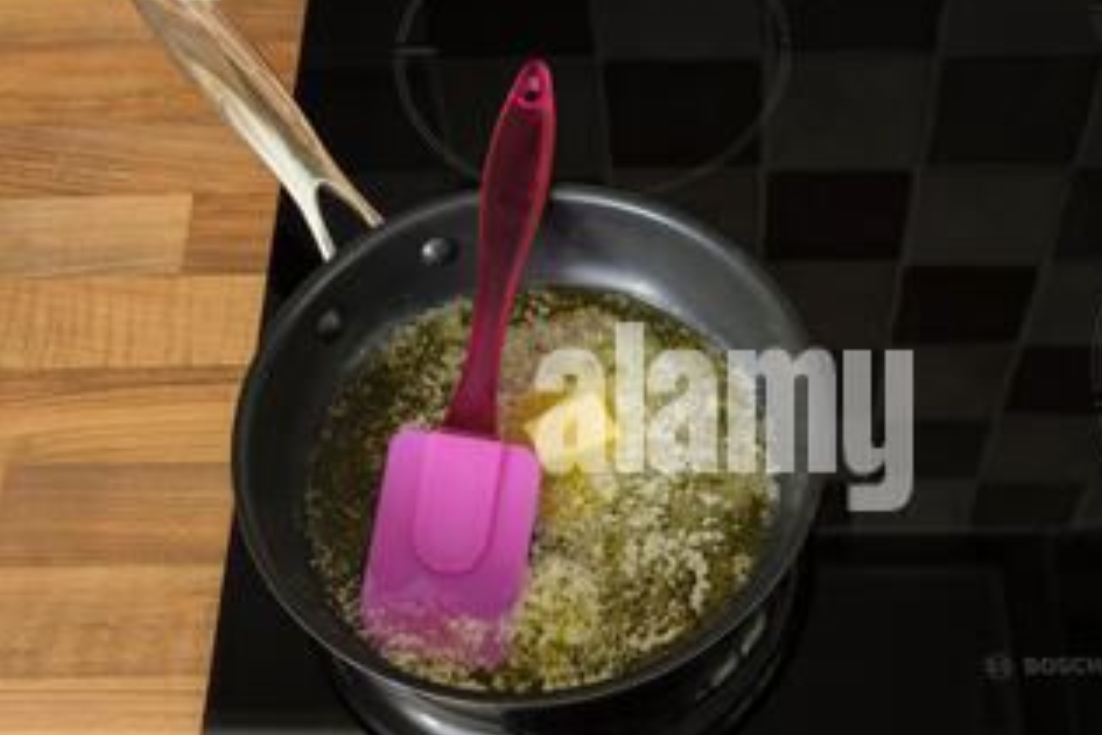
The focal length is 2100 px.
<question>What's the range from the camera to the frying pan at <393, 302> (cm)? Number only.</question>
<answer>77.2</answer>
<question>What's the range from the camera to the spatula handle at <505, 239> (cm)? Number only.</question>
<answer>74.4</answer>
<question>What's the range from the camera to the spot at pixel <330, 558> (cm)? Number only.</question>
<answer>73.0</answer>
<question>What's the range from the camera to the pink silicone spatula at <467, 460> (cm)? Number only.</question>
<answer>72.5</answer>
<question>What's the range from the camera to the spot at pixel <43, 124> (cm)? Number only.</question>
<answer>85.2</answer>
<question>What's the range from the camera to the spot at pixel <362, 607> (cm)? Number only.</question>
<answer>72.0</answer>
